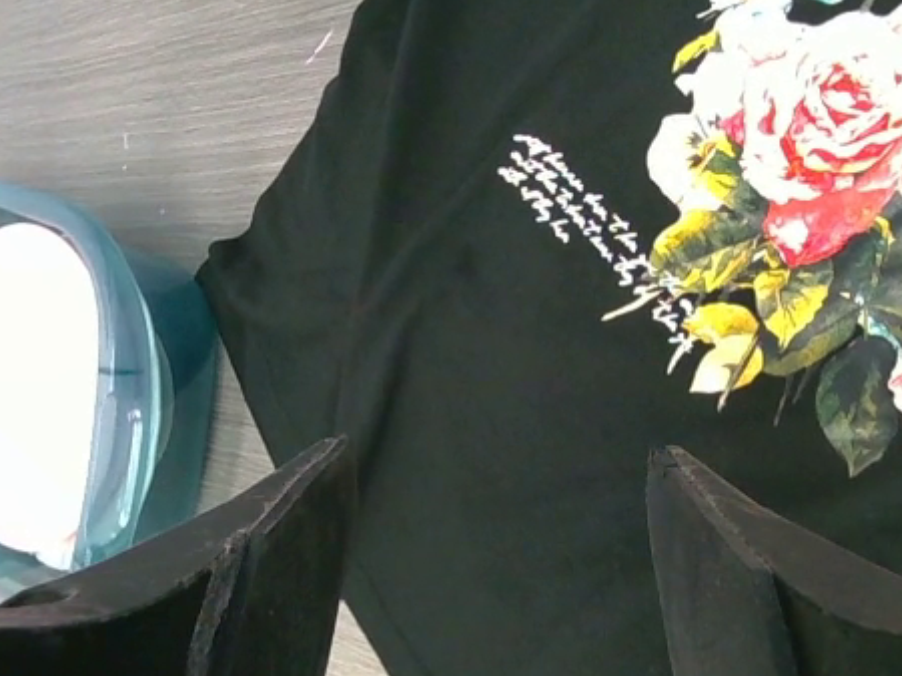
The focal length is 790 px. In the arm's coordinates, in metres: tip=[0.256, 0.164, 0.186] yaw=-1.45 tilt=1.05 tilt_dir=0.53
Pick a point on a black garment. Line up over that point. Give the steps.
Black garment: at (397, 303)
Going straight down, the gripper lands at: (761, 434)
Offset right in the picture ≈ -0.169 m
Offset up in the picture ≈ 0.056 m
Picture right, in the arm's axes = (cos(yaw), sin(yaw)) = (cos(-1.45), sin(-1.45)) = (0.121, -0.993)
Picture up, in the arm's axes = (-sin(yaw), cos(yaw)) = (0.993, 0.121)
Move = offset right × picture right + offset up × picture up = -0.169 × (0.121, -0.993) + 0.056 × (0.993, 0.121) = (0.035, 0.175) m
Goal = tip + move = (0.256, 0.164) + (0.035, 0.175) = (0.291, 0.339) m
Distance to move = √(0.035² + 0.175²) = 0.178 m
Lined up before moving (within 0.02 m)? 0.178 ≥ 0.02, so no
